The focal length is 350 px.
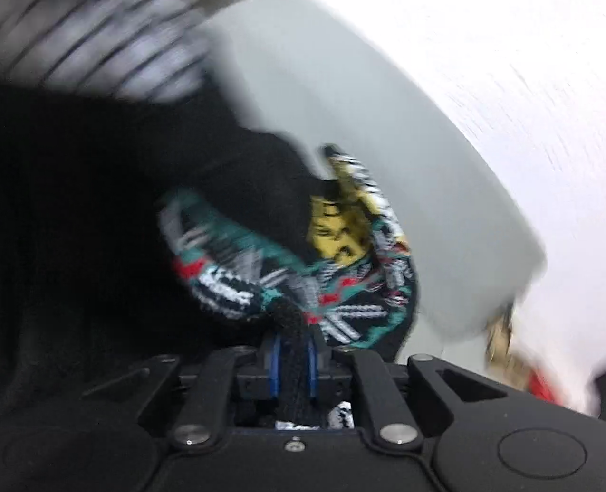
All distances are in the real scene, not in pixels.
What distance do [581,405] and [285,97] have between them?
2.428 ft

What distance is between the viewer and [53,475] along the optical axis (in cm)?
3.6

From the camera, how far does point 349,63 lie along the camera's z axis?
0.587 metres

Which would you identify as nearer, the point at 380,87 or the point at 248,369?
the point at 248,369

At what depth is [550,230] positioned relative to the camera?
616 mm

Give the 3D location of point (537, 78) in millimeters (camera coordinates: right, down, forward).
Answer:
(485, -346, 554)

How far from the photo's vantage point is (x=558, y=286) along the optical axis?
0.628m

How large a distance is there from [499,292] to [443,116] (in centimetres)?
32.7

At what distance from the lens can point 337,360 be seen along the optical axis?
3.93 inches

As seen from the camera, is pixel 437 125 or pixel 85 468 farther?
pixel 437 125

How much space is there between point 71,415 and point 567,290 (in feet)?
2.789

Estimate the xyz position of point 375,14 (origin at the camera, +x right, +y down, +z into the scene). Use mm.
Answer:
(163, -516, 658)

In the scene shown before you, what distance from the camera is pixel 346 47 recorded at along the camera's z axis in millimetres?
589

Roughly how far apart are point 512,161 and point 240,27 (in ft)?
2.024

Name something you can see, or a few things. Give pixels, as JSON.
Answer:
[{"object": "sweater", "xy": [336, 253]}]

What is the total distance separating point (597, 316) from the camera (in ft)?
1.951

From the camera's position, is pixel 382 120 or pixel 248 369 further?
pixel 382 120

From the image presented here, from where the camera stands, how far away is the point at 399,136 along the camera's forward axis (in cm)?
57.3
